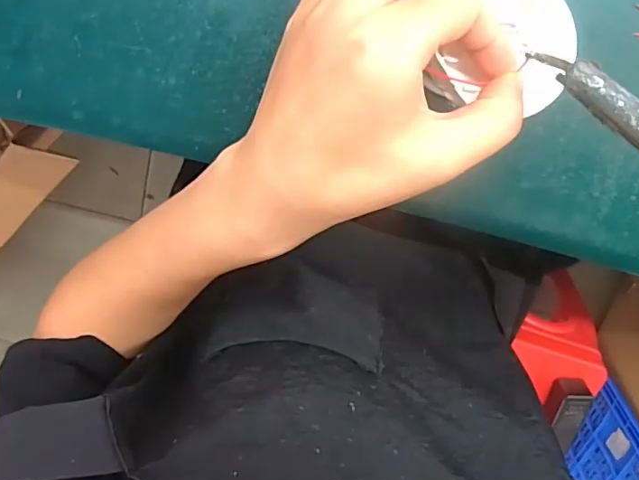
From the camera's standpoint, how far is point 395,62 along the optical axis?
0.158m

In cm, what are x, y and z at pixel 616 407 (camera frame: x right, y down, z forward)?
(60.7, 34.6, 98.8)

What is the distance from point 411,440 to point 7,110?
279mm

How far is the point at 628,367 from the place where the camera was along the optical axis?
1.002 m

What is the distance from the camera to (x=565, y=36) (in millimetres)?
207

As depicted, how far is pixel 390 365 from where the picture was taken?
0.286m

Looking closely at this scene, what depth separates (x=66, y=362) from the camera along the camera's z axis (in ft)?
0.864

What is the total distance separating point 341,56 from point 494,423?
198 millimetres

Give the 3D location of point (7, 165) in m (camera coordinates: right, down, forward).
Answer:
(-0.420, -0.100, 0.653)

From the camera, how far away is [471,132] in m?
0.185

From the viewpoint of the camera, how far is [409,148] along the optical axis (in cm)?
18.2

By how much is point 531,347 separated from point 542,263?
356 mm

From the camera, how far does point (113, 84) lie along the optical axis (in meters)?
0.274

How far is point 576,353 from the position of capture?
786mm

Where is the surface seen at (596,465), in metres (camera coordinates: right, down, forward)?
(0.574, 0.476, 0.990)
